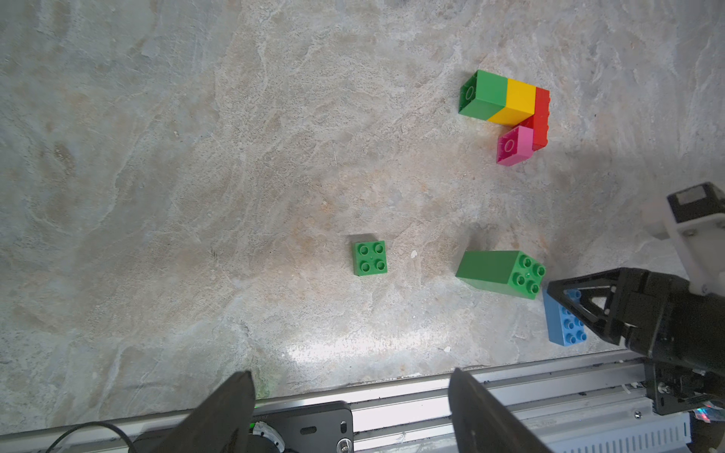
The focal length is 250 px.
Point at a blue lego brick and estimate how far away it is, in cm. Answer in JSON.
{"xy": [567, 334], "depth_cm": 29.4}
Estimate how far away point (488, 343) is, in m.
0.30
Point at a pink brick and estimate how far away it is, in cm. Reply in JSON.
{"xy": [517, 140], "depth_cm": 28.9}
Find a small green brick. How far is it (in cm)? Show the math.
Pixel: (368, 252)
Opposite edges: (353, 259), (386, 257)
Apparent span = sqrt((386 - 353)**2 + (259 - 257)**2) = 33 px
True span ~ 3.3 cm
Depth = focal length * true span / apparent span = 250 * 3.3 / 33 = 25.0 cm
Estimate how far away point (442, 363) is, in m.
0.28
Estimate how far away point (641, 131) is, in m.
0.35
